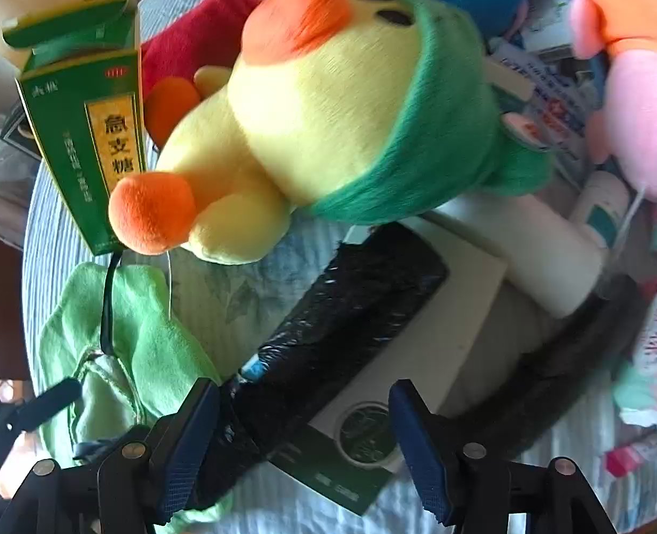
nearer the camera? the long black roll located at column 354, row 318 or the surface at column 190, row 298 long black roll located at column 354, row 318
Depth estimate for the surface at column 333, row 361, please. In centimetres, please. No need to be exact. 13
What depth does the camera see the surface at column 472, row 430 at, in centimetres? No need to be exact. 14
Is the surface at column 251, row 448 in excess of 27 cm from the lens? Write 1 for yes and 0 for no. 0
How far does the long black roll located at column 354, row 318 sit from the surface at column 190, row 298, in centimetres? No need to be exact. 12
